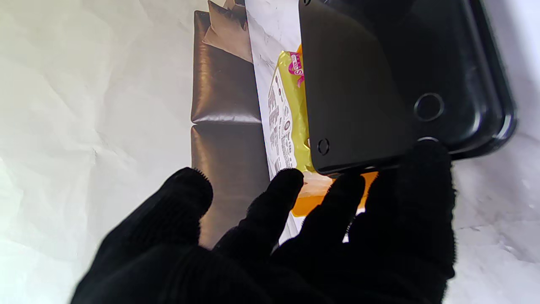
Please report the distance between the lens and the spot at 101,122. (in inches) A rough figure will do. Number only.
20
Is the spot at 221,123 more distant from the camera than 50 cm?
Yes.
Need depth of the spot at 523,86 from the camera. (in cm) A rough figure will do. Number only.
12
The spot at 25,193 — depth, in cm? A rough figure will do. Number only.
41
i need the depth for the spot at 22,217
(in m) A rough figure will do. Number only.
0.40
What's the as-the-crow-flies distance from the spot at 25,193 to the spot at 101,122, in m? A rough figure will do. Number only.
0.19
